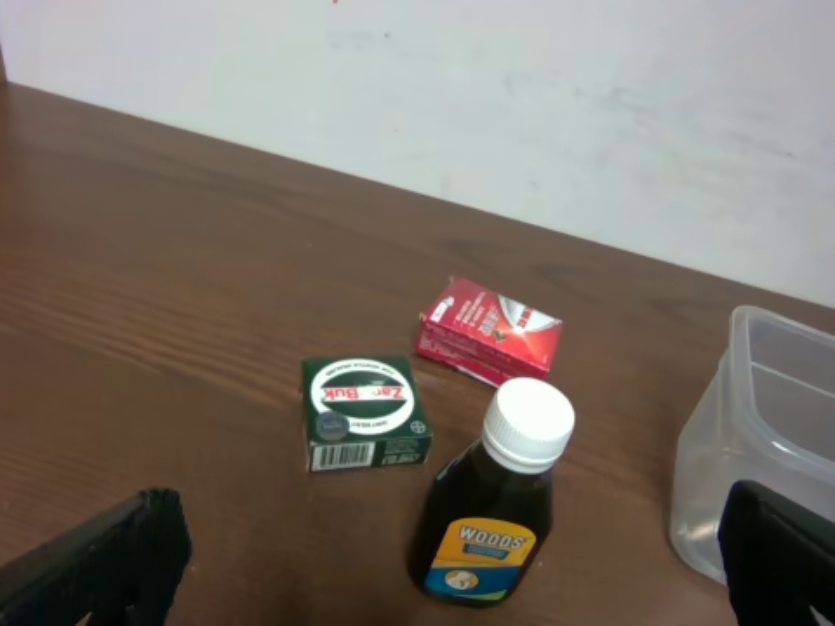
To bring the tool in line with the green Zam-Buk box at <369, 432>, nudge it left.
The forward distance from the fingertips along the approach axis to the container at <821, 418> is 0.182 metres.
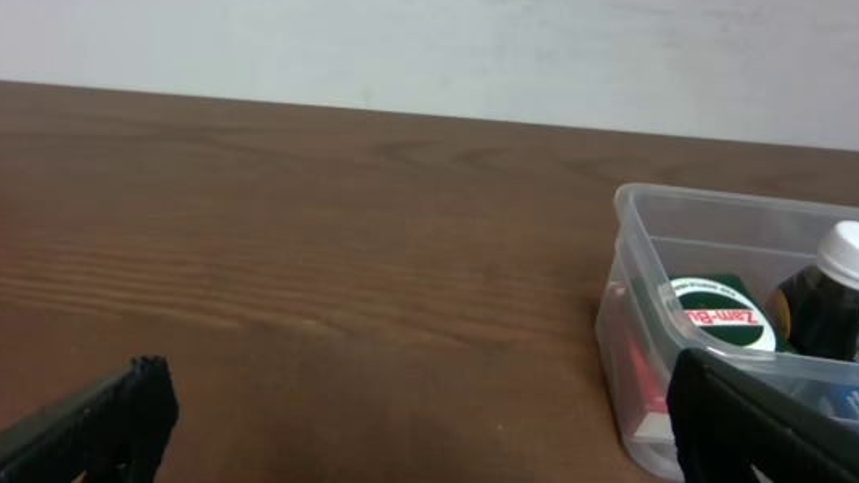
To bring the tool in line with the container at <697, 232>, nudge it right.
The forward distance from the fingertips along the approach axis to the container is 0.199 metres.
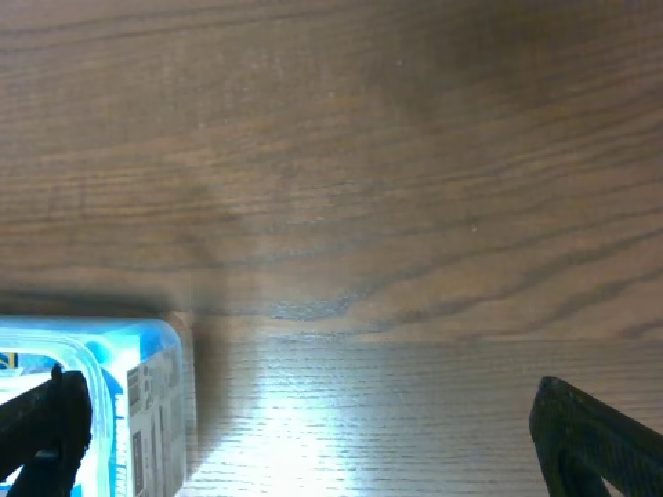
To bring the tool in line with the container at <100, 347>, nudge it left.
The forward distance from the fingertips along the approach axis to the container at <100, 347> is 0.111 metres.
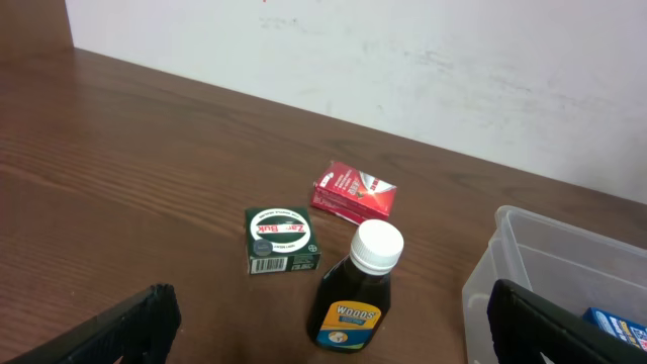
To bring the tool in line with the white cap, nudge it right.
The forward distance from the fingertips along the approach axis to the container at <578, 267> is 0.175 metres.
